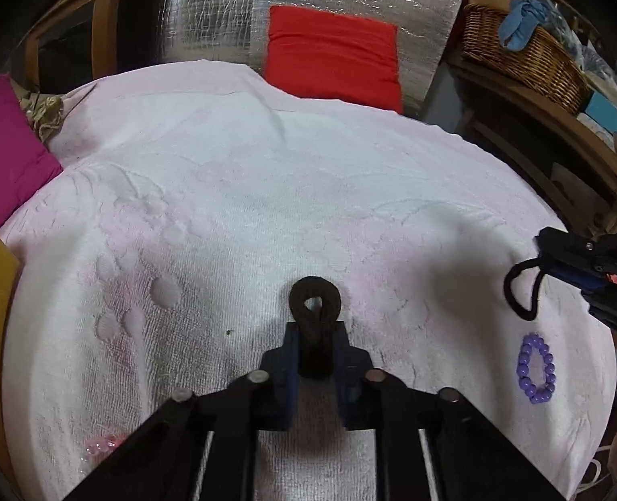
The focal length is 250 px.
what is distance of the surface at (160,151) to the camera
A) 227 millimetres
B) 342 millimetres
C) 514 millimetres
A) 227 millimetres
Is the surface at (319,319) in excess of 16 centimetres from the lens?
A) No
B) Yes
A) No
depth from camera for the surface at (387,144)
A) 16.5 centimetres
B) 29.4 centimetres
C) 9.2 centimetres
B) 29.4 centimetres
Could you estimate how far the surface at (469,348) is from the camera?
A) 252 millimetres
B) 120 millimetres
B) 120 millimetres
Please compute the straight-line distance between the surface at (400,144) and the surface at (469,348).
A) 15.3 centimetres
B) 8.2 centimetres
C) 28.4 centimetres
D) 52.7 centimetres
C) 28.4 centimetres
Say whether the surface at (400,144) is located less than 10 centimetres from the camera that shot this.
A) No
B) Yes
A) No
